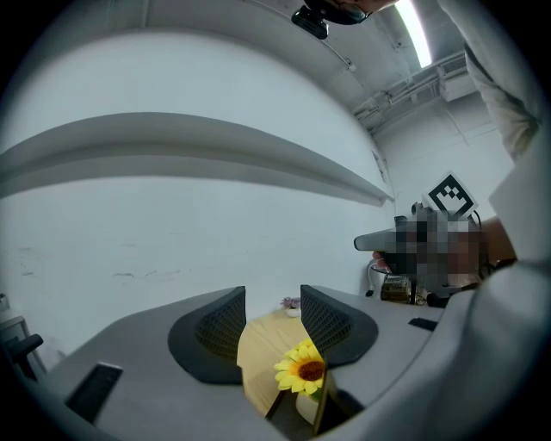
What distance separates the spot at pixel <296, 307> from the camera (m)?
0.46 m.

Tell me if the spot at pixel <195, 292> is beyond 0.3 m from the camera. Reply YES or NO.
YES.

Which is more close to camera, the spot at pixel <194, 225> or the spot at pixel <346, 289>?
The spot at pixel <194, 225>.

